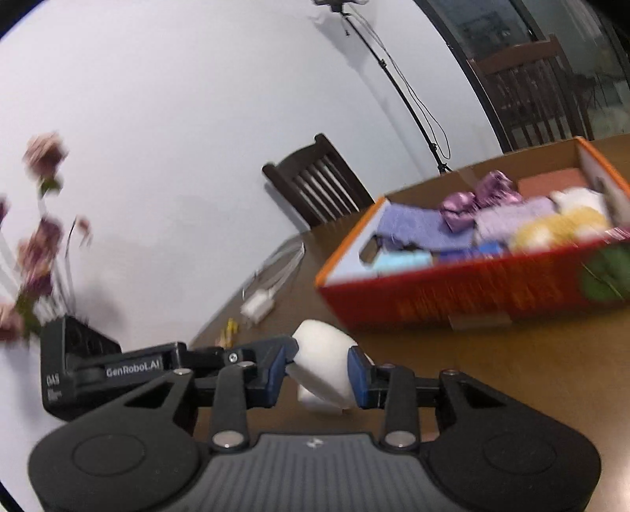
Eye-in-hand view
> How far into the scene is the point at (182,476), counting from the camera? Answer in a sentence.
The estimated depth of the point at (182,476) from the camera is 1.6 in.
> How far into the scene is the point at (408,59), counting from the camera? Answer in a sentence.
The estimated depth of the point at (408,59) from the camera is 49.9 in.
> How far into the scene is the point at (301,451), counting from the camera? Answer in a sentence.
The estimated depth of the point at (301,451) from the camera is 2.1 in.
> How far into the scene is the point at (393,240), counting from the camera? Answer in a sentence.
The estimated depth of the point at (393,240) from the camera is 15.0 in.
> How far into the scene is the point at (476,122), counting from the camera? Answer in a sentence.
The estimated depth of the point at (476,122) from the camera is 53.4 in.
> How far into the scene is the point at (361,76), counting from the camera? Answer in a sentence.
The estimated depth of the point at (361,76) from the camera is 58.1 in.
